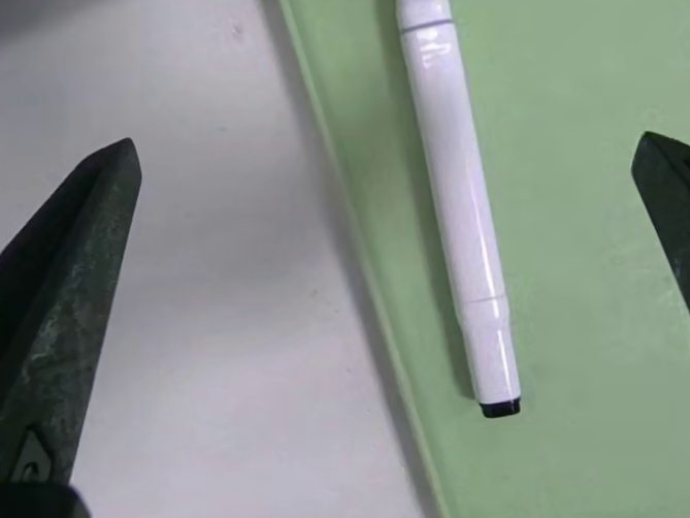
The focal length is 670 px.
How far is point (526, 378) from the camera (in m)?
0.21
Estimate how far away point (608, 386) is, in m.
0.21
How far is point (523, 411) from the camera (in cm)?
21.0
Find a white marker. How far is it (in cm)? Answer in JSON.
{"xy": [427, 27], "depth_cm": 18.9}
